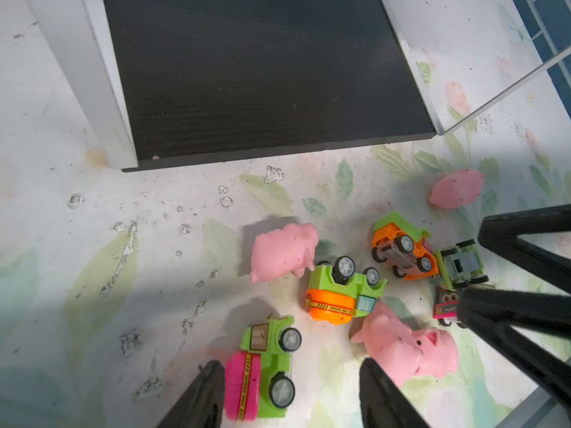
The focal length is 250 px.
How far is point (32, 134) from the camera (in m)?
0.13
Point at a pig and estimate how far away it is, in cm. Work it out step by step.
Pixel: (285, 247)
Opposite edges: (251, 255), (315, 247)
Span in pixels = √((315 - 251)² + (255 - 247)²) = 64 px
Real span ≈ 3.9 cm
Depth = focal length · real span / span in pixels = 250 · 3.9 / 64 = 15.2 cm
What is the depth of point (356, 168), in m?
0.22
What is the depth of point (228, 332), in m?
0.15
